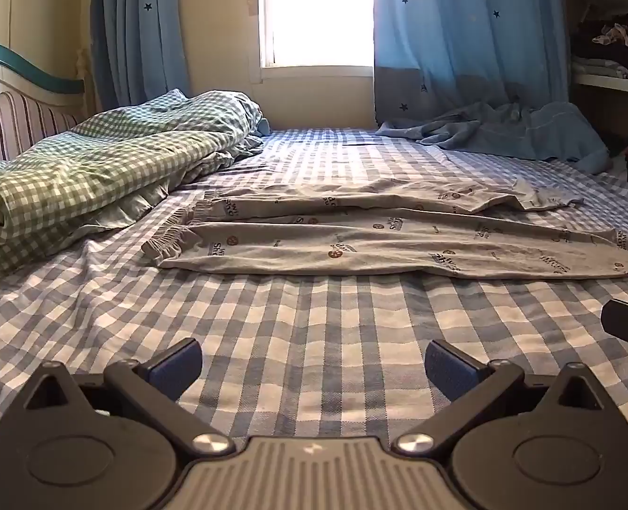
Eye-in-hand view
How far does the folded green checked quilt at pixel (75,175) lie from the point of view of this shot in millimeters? 495
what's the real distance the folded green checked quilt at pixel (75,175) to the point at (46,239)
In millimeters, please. 124
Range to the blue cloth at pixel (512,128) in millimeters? 1209
